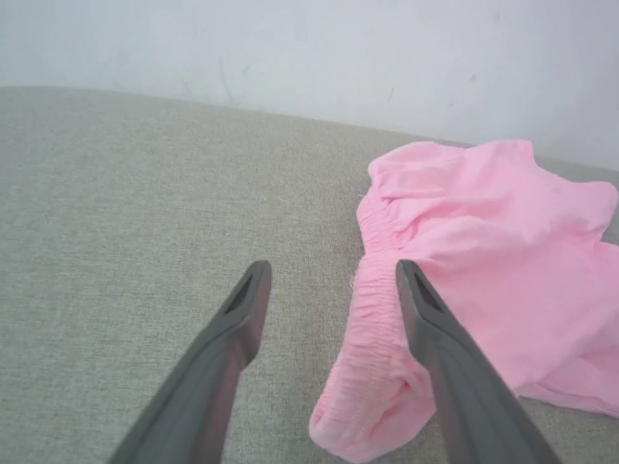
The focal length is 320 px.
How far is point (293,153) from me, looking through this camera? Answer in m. 0.322 m
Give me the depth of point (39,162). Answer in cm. 27.5 cm
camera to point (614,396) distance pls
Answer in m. 0.164 m
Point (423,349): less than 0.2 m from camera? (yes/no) Yes
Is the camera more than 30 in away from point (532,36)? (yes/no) No
